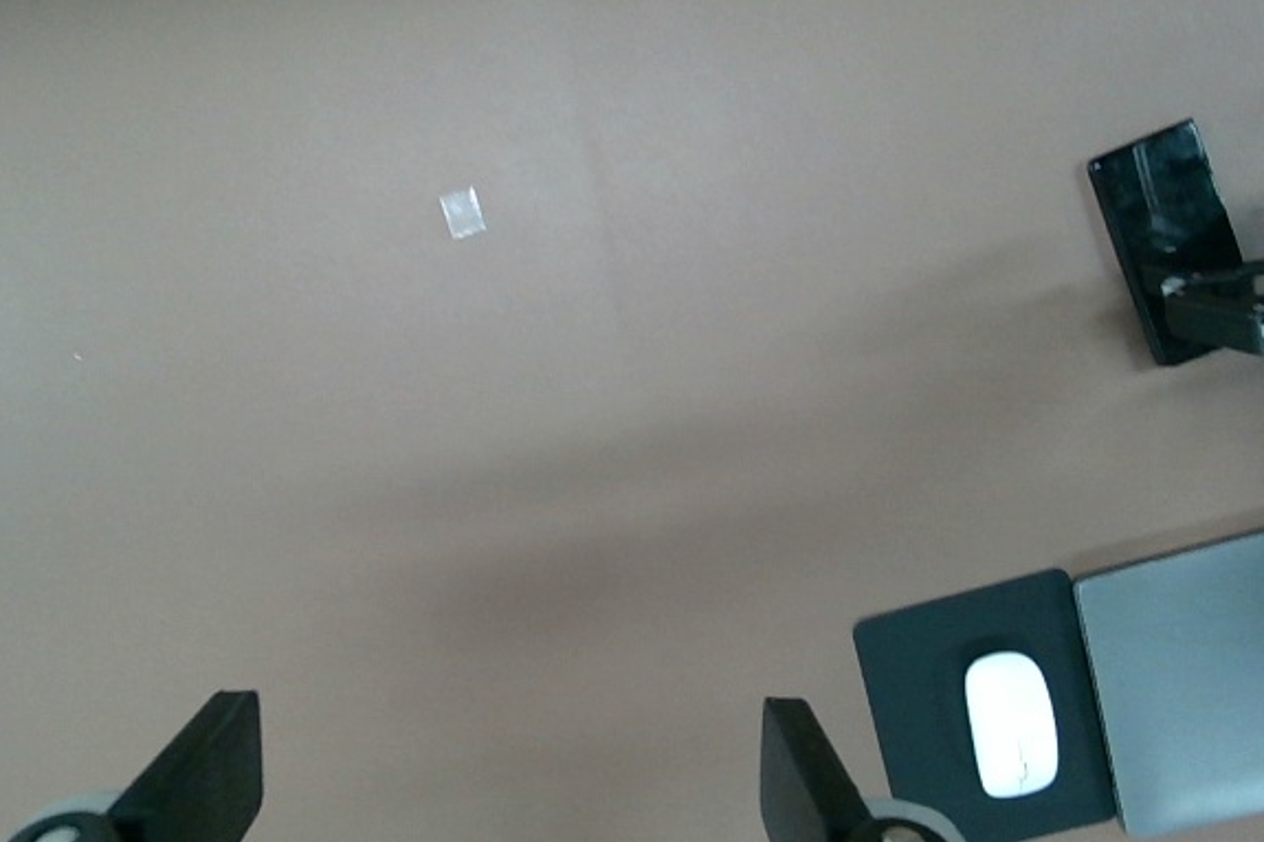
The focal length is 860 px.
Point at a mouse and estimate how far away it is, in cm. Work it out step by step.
Pixel: (1012, 722)
Edges: (972, 730), (1055, 716)
Size in pixels = √((1055 - 972)² + (730 - 716)²) = 84 px
Actual size ≈ 6.0 cm
Depth = focal length · actual size / size in pixels = 860 · 6.0 / 84 = 61.4 cm
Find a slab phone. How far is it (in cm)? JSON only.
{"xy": [1170, 238], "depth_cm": 58.2}
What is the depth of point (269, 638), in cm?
63.0
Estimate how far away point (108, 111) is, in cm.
58.2
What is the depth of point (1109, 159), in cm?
57.8
